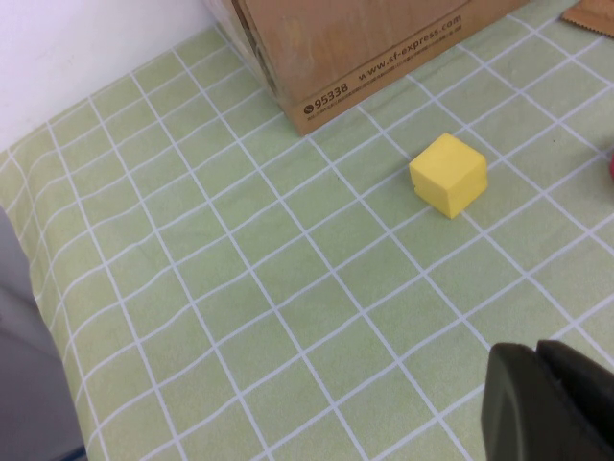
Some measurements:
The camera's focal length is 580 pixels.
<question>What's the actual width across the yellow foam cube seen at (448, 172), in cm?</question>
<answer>4.8 centimetres</answer>
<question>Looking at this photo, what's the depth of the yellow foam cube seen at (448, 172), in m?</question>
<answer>0.381 metres</answer>
